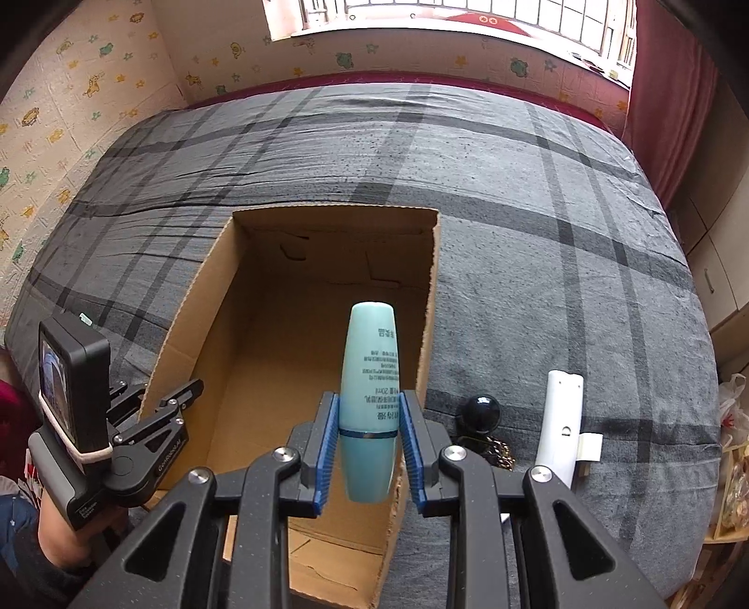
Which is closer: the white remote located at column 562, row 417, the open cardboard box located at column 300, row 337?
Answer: That's the white remote.
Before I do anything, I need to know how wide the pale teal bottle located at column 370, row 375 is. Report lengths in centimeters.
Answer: The pale teal bottle located at column 370, row 375: about 2.4cm.
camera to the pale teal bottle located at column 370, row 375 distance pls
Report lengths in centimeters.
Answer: I'd say 11.4cm.
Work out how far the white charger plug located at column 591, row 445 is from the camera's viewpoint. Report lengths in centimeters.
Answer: 20.8cm, roughly.
